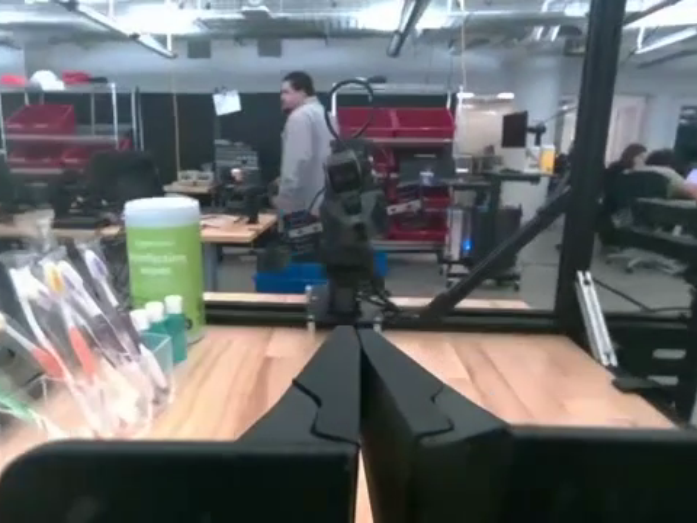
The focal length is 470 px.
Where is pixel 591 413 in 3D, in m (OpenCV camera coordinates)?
(0.274, 0.172, 0.554)

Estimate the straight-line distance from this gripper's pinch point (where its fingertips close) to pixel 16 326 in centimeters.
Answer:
40.7

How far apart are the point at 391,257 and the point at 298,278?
6.336ft

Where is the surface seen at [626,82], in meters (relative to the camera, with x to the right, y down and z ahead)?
(2.579, -1.674, 4.607)

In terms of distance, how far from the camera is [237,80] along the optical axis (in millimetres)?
4483

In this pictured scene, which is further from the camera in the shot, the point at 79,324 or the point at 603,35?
the point at 603,35

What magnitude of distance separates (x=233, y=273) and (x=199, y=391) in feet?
8.558

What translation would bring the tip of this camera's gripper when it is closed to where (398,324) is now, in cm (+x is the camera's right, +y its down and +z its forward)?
(8.0, 8.4, 67.2)

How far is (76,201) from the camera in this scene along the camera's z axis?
2134 mm

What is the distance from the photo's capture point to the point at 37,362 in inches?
15.61

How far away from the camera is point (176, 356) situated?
0.626 metres

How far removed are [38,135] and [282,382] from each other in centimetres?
474.1

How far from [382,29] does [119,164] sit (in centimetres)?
286.1

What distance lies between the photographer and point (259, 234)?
209.2 cm

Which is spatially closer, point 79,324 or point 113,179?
point 79,324

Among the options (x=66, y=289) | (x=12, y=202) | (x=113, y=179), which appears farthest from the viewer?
(x=113, y=179)

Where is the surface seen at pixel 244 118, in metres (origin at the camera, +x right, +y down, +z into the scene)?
(-0.996, -1.363, 4.413)

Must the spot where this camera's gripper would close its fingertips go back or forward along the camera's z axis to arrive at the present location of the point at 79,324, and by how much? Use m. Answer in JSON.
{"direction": "forward", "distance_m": 0.313}

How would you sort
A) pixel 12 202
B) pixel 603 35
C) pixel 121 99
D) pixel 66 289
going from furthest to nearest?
pixel 121 99, pixel 12 202, pixel 603 35, pixel 66 289

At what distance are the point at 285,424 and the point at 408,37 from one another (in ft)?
16.597

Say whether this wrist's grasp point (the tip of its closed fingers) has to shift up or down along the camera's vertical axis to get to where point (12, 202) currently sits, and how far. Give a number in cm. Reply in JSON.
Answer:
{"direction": "up", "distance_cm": 32.4}

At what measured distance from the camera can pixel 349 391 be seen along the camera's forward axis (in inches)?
2.88

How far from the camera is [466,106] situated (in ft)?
13.383

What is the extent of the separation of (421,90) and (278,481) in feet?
15.249

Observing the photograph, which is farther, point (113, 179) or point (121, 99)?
point (121, 99)

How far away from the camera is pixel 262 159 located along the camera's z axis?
4131mm

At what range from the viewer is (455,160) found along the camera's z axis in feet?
13.099
